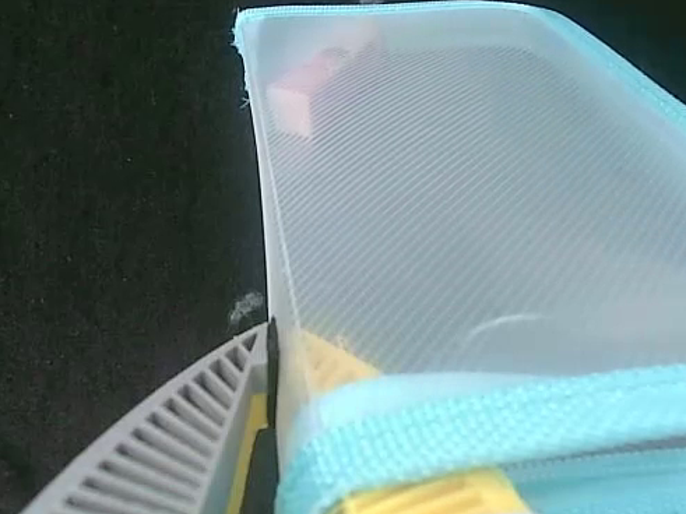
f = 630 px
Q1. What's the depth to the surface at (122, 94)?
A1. approximately 30.0 centimetres

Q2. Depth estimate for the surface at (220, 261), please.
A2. approximately 29.1 centimetres

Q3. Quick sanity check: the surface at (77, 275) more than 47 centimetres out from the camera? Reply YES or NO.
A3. NO

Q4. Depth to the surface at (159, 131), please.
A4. approximately 29.8 centimetres

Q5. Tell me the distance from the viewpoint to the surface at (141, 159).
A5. approximately 29.7 centimetres

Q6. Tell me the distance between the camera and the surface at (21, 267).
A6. approximately 29.5 centimetres

